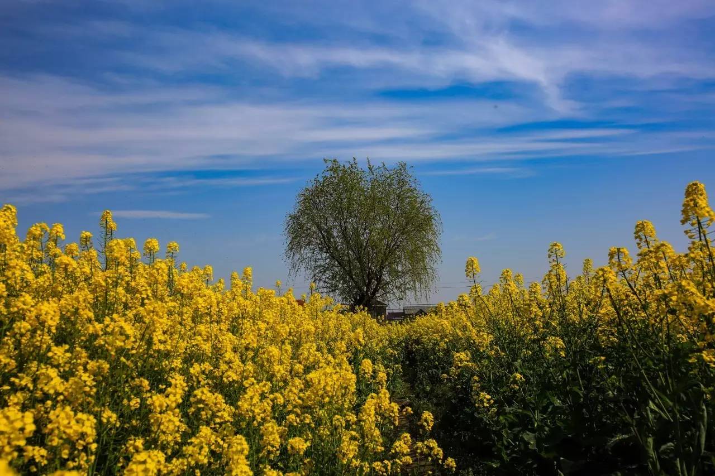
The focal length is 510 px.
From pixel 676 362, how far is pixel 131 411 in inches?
183

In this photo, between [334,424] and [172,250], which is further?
[172,250]

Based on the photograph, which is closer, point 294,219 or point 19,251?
point 19,251

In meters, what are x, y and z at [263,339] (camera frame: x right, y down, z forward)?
(-1.33, 1.44, 7.21)

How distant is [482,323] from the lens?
1049 cm

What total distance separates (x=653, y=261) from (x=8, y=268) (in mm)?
6567

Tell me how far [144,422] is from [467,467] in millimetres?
3891

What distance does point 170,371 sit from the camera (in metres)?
5.30

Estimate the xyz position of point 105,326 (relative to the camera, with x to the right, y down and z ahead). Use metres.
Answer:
(-2.39, 0.84, 4.82)

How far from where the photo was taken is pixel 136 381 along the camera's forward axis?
4.40 metres

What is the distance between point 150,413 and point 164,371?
1.12 m

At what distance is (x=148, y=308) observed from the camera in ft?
14.9

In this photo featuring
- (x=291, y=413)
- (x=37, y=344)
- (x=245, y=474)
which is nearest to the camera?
(x=245, y=474)

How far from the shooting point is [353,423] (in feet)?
19.0

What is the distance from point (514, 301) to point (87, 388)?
7.00m

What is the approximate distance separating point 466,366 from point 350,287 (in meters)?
23.5

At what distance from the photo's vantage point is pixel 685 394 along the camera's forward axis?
413 cm

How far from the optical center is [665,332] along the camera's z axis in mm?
5297

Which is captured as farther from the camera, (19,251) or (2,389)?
(19,251)

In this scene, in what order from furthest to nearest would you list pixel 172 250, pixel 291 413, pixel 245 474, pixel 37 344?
pixel 172 250, pixel 291 413, pixel 37 344, pixel 245 474

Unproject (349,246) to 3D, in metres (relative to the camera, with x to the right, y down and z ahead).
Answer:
(-0.46, 0.51, 30.81)

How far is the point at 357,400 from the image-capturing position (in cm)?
820

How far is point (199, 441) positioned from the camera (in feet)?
12.5
